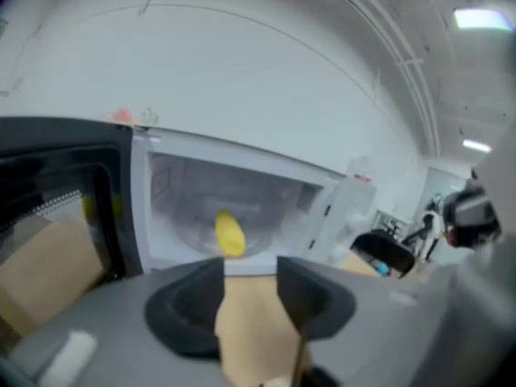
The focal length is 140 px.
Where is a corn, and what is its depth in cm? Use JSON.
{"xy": [229, 233], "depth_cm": 22.7}
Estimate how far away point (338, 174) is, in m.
0.217
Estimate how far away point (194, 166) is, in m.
0.404
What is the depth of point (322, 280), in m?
0.065
